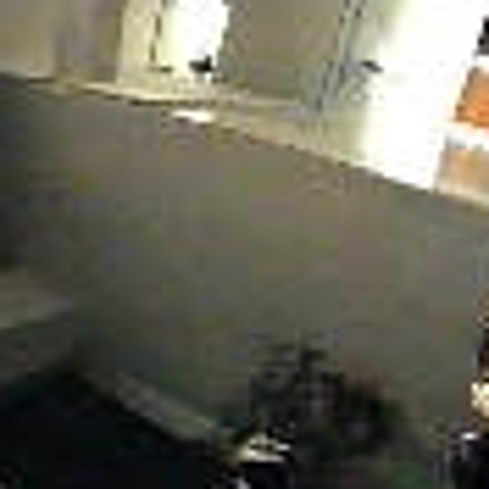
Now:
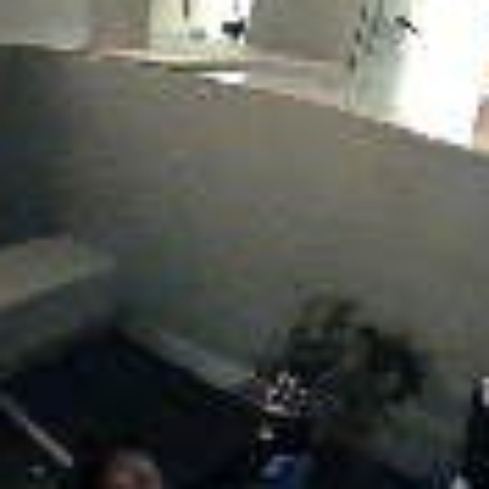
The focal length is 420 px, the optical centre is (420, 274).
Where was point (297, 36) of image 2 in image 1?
[262, 76]
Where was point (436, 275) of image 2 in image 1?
[405, 321]
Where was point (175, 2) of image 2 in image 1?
[144, 36]
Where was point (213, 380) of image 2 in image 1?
[174, 429]
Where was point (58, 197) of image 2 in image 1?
[19, 230]
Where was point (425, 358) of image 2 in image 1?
[393, 407]
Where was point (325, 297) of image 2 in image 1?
[288, 343]
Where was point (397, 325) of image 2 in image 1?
[363, 372]
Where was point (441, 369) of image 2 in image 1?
[410, 418]
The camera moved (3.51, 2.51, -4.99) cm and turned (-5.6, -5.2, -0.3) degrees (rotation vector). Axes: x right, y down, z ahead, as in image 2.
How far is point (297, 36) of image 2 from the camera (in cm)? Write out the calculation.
In image 1: (262, 76)
Lens distortion: too large to triangulate
Depth: about 338.0 cm
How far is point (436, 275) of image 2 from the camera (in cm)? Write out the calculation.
In image 1: (405, 321)
Lens distortion: small
With the camera's turn undone = (405, 321) rotated by (5.6, 5.2, 0.3) degrees = (443, 280)
Disparity in x = 443 - 436 = 7 px, too small to triangulate
Depth: about 204.8 cm
